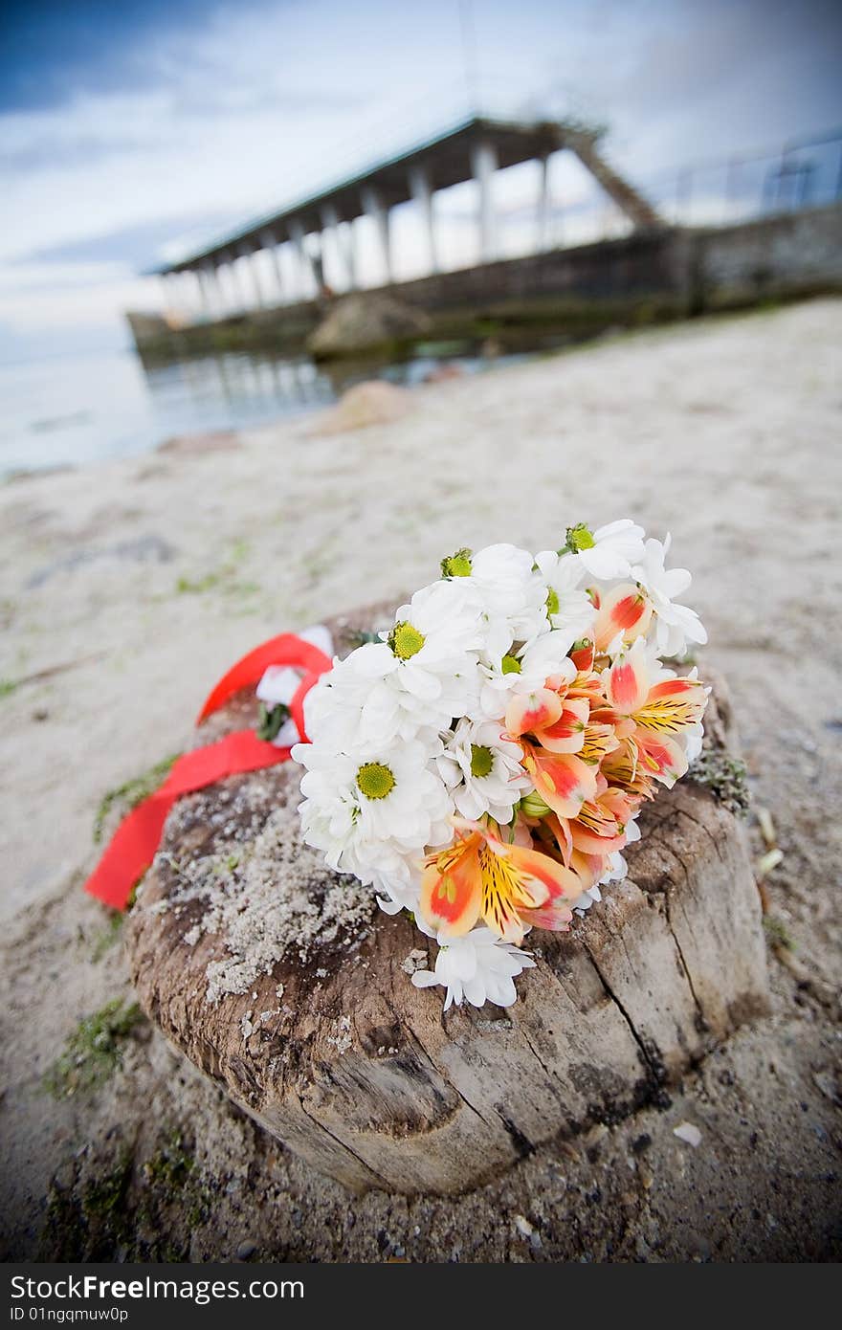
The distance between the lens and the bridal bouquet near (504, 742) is 32.8 cm.
